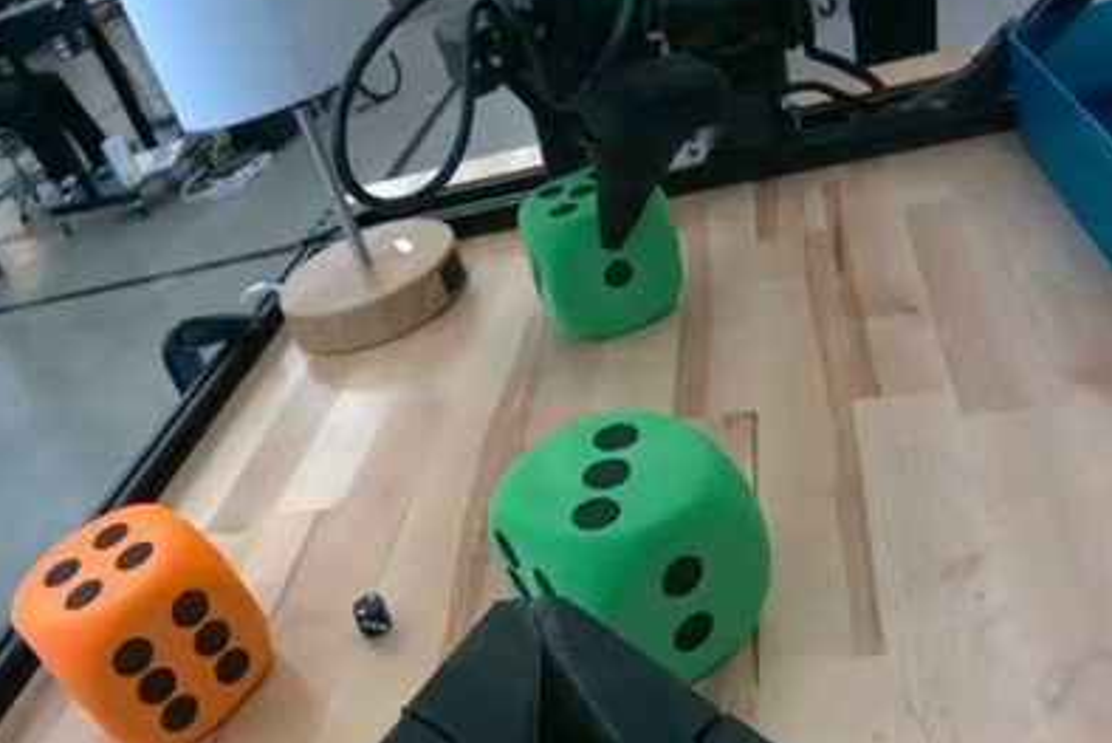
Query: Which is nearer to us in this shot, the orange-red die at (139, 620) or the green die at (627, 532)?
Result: Of the two, the orange-red die at (139, 620) and the green die at (627, 532), the one nearest the camera is the green die.
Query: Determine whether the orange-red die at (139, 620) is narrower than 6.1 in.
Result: Yes
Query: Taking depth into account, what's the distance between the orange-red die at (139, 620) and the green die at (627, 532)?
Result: From the orange-red die at (139, 620) to the green die at (627, 532) it is 19.6 cm.
